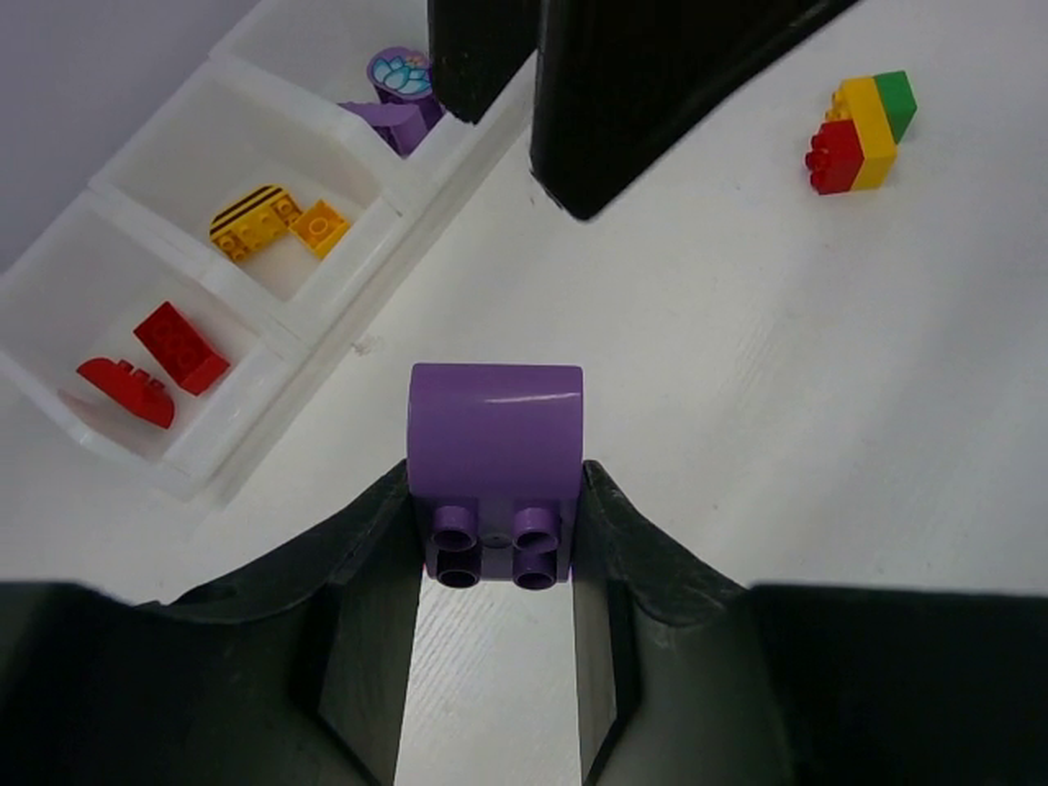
Operator: Give me the range from the camera to the purple curved plastic brick at pixel (493, 429). A rough figure will do.
Robot: The camera depth at the purple curved plastic brick at pixel (493, 429) is 11 cm.
Operator: Give me the range from the camera to the green brick at pixel (893, 85). A rough figure will do.
Robot: The camera depth at the green brick at pixel (893, 85) is 39 cm.
Operator: how far between the purple curved plastic brick at pixel (493, 429) and the green brick at pixel (893, 85)
A rough figure will do.
Robot: From the purple curved plastic brick at pixel (493, 429) to the green brick at pixel (893, 85) it is 42 cm.
Operator: Does the purple curved plastic brick at pixel (493, 429) fit in 2 cm of space side to side? True or false?
Robot: false
